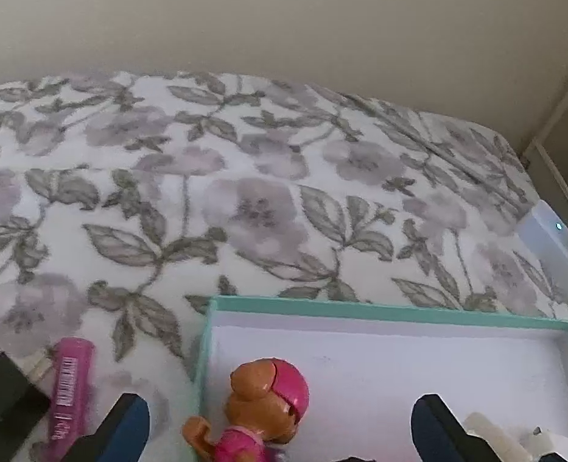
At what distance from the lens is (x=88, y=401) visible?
0.540ft

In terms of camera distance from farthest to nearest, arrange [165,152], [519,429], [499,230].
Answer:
[499,230] > [165,152] > [519,429]

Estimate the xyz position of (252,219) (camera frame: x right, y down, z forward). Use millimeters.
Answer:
(-22, -8, 261)

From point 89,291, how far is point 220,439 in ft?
0.410

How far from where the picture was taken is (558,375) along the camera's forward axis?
0.231 meters

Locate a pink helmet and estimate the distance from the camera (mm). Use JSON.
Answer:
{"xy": [291, 385], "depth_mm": 157}

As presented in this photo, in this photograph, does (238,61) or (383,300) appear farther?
(238,61)

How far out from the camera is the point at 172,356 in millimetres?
192

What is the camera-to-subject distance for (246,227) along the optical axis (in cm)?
25.8

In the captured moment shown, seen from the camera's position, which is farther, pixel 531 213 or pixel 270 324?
pixel 531 213

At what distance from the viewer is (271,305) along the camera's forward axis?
0.635 ft

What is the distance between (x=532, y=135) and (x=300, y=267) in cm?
50.1

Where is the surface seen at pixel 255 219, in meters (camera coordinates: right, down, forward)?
(-0.020, -0.008, 0.261)

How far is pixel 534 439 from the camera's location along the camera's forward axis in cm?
17.5

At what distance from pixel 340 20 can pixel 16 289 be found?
407 millimetres

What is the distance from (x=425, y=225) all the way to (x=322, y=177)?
0.091 metres

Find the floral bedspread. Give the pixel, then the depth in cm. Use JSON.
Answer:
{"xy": [219, 172], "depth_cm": 28.2}

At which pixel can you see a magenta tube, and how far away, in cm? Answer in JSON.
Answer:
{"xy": [70, 398], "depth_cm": 15.5}

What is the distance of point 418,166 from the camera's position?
1.145 ft

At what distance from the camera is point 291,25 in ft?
1.252
